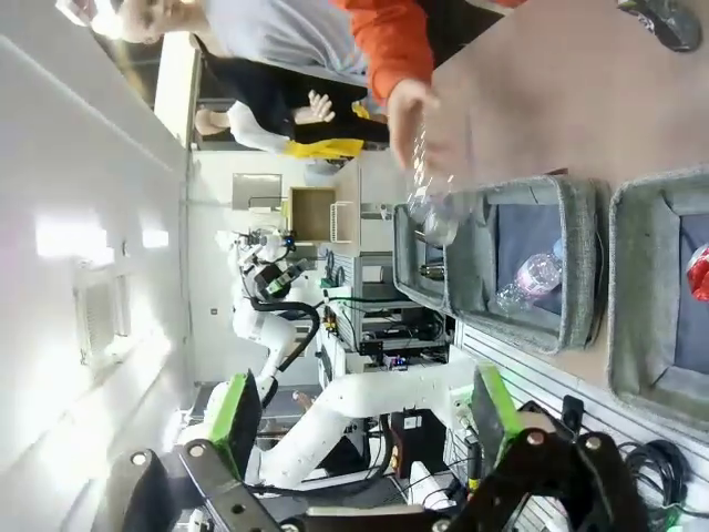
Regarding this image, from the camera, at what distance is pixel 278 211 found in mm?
5409

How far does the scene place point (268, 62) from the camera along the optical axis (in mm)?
1007

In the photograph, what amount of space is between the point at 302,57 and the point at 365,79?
19.9 centimetres

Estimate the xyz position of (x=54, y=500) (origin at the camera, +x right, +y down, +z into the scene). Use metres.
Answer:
(-1.890, 1.422, 1.718)

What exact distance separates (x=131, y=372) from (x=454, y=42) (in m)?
3.466

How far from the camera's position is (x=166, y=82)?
4499 millimetres

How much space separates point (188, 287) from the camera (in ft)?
16.231

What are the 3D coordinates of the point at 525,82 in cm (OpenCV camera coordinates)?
(27.7, -31.2, 56.4)

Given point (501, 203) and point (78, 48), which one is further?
point (78, 48)

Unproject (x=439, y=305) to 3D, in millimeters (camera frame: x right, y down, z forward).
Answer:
(176, 65, 829)

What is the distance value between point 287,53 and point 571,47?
78.4 centimetres

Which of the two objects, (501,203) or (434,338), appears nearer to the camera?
(501,203)

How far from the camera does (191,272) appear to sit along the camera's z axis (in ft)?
16.318

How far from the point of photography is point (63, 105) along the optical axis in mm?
1974

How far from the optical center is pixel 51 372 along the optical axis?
197.6 centimetres

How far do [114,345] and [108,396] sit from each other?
1.403 ft

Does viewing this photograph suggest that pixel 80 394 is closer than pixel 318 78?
No

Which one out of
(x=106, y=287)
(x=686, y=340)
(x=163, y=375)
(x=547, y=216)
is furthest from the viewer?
(x=163, y=375)

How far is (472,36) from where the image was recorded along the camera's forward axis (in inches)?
41.21

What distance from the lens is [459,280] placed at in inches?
27.30

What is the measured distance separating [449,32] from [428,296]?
78.2 cm

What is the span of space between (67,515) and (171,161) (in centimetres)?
370.4

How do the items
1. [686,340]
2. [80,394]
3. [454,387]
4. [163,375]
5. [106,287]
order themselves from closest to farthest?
[686,340]
[454,387]
[80,394]
[106,287]
[163,375]
